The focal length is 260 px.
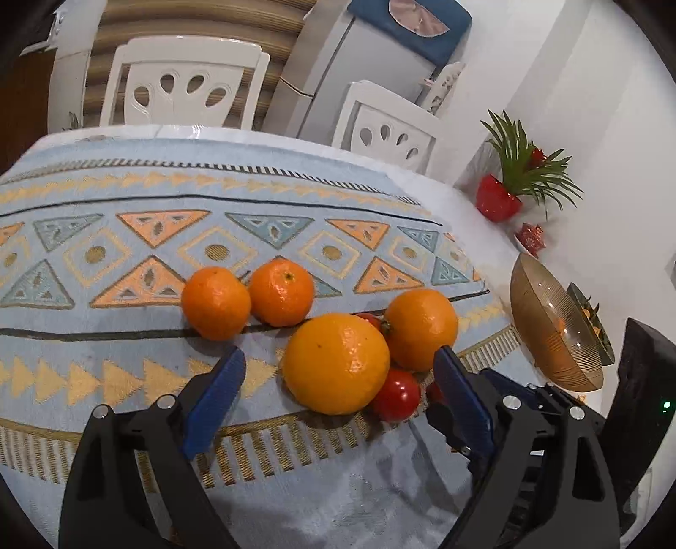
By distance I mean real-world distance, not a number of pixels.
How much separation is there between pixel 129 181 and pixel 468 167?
862 millimetres

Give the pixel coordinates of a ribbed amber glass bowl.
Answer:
[549, 330]

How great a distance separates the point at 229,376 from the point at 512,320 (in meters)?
0.354

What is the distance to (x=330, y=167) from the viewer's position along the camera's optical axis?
1.302ft

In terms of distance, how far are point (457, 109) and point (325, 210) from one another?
783 millimetres

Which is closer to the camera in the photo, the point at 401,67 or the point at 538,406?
the point at 538,406

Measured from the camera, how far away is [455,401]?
0.085m

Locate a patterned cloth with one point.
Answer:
[106, 368]

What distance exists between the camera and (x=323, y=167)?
385 millimetres

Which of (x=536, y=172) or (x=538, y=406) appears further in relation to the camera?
(x=536, y=172)

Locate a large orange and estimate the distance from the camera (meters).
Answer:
(336, 363), 0.118 meters

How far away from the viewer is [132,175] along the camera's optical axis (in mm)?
183

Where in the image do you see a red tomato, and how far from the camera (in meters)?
[395,395], 0.136 meters

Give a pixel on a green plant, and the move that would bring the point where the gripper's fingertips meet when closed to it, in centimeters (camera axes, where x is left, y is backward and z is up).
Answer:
(520, 164), offset (-51.8, -42.7, 36.2)

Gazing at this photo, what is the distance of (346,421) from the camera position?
0.462 ft

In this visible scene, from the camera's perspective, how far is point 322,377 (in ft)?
0.382

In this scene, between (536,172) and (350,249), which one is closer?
(350,249)

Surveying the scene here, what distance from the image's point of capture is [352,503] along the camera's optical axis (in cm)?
10.4

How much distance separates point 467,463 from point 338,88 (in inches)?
46.42

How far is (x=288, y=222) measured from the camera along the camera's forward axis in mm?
237

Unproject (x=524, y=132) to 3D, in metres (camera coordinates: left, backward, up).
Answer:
(-0.488, -0.475, 0.388)

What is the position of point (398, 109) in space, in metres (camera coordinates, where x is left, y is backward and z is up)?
(-0.161, -0.582, 0.458)
